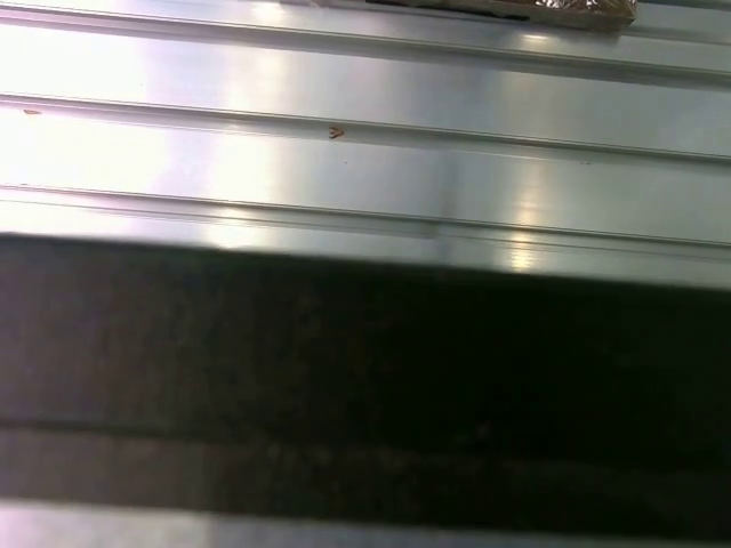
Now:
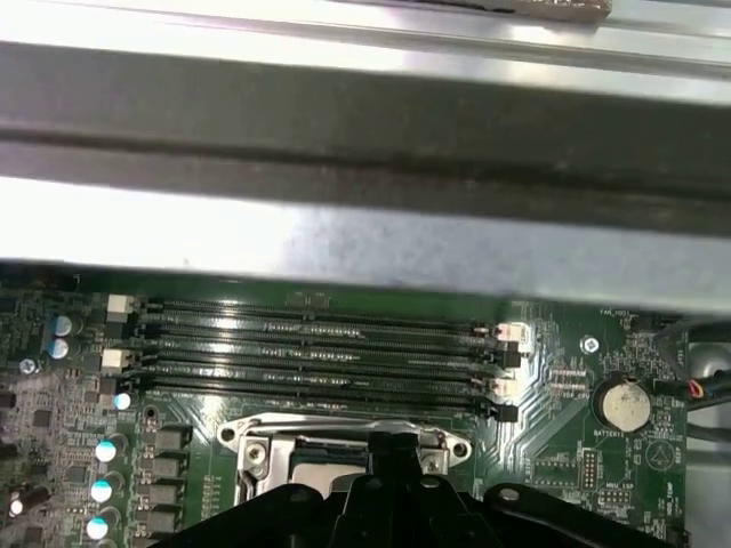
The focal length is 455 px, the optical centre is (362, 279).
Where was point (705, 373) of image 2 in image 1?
out of view
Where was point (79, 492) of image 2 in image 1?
out of view
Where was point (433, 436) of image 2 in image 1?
hidden
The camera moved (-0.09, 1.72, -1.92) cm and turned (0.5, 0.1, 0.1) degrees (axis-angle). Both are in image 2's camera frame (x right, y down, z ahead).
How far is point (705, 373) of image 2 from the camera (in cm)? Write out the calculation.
Same point in image 1: out of view, so can't triangulate
Depth ≈ 20.4 cm
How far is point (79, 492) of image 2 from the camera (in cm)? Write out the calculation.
Same point in image 1: out of view, so can't triangulate
Depth ≈ 17.8 cm
